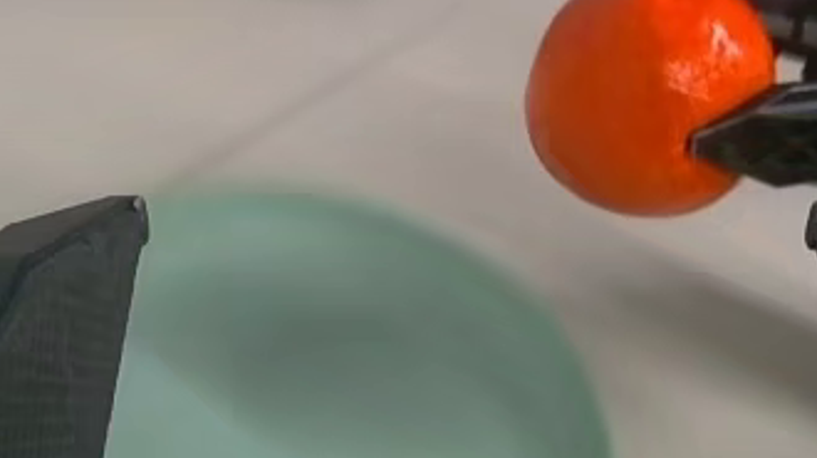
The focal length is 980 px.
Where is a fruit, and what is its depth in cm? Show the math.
Location: (652, 53)
Endpoints: (540, 44), (723, 113)
Apparent span = √((723 − 540)² + (113 − 44)²) = 196 px
True span ≈ 6.0 cm
Distance = focal length × true span / apparent span = 980 × 6.0 / 196 = 30.0 cm
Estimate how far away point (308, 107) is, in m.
0.463
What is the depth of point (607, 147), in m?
0.292
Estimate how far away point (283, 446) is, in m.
0.311
